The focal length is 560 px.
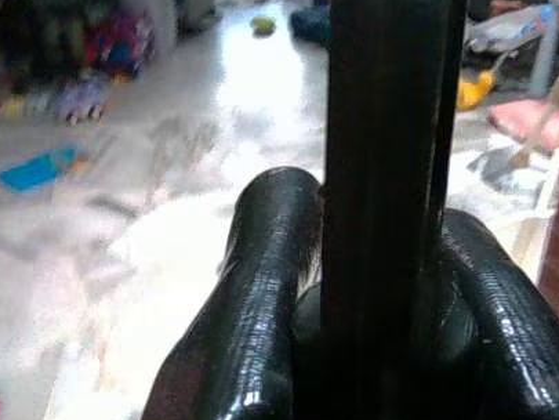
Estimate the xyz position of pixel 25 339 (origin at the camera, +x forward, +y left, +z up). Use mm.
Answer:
(1211, 525, -269)

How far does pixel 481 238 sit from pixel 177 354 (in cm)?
4.4

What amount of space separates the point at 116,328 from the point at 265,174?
119.0cm

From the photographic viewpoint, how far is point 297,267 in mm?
73

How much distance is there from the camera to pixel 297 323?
0.066 meters

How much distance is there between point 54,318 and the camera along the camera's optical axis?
1258 mm

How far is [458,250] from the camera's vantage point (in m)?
0.075

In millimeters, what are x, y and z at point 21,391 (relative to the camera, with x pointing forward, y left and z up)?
(1093, 482, -341)

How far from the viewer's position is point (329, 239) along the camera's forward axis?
2.34 inches

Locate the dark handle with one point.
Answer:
(388, 162)

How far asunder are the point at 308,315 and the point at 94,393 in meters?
1.114

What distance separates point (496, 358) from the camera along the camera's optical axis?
0.060 m

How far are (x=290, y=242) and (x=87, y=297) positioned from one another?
4.326ft

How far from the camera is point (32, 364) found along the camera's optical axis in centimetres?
115.2

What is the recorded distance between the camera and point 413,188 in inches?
2.23
